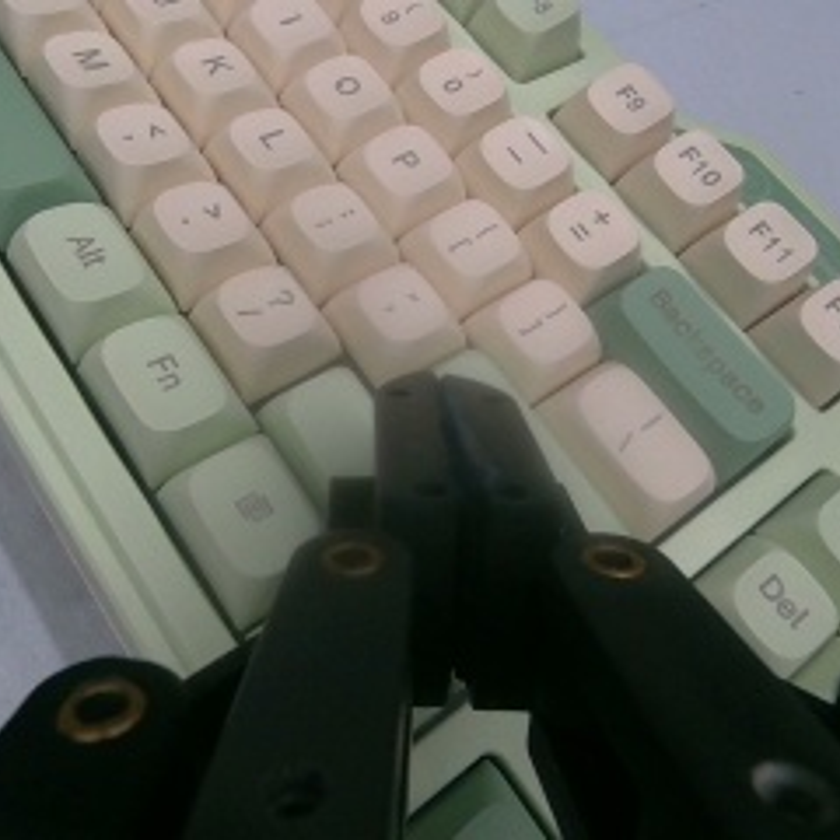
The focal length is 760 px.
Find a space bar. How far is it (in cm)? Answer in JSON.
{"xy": [5, 152], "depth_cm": 11.9}
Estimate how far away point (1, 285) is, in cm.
11.5
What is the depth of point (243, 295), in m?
0.11
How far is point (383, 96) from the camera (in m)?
0.14
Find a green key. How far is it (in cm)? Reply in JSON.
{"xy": [670, 337], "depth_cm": 12.4}
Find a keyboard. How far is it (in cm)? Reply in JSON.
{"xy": [239, 204], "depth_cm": 12.3}
